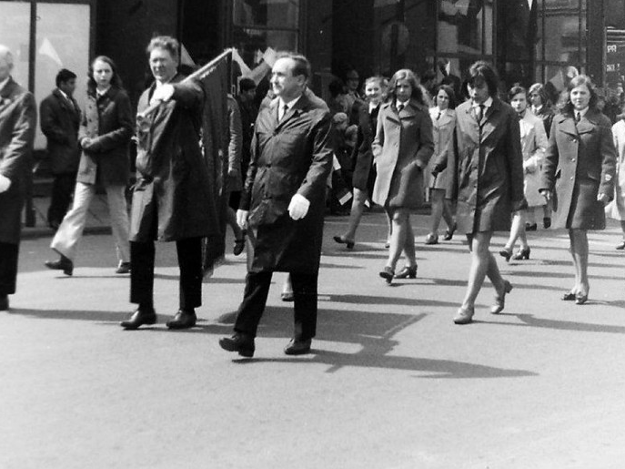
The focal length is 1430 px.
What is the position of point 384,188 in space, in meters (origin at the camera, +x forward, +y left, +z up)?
(12.16, -0.61, 0.39)

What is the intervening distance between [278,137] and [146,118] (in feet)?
3.58

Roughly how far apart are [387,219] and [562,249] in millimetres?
3455

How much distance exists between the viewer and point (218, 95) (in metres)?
9.52

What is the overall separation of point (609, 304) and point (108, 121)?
419 centimetres

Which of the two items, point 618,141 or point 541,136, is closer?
point 618,141

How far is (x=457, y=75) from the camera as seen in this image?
2681 cm

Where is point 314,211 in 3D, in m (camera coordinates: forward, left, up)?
(8.16, -0.01, 0.13)

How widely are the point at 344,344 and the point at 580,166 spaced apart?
3.04 meters

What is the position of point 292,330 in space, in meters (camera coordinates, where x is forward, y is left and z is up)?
(9.41, 0.13, -0.63)

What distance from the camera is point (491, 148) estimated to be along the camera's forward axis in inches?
385

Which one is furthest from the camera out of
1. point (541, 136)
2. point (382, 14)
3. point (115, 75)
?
point (382, 14)

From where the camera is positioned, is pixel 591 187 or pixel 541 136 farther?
pixel 541 136

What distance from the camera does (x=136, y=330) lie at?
9.18m

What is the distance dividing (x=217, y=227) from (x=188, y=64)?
786 centimetres

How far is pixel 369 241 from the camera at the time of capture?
607 inches

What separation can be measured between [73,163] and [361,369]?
8007 millimetres

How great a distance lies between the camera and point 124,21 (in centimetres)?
2082

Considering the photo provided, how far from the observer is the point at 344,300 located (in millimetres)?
10912

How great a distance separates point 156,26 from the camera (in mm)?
20814

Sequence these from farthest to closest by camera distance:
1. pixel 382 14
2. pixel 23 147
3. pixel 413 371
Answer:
pixel 382 14 > pixel 23 147 > pixel 413 371

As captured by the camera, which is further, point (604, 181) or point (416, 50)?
point (416, 50)

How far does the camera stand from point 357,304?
10.7m
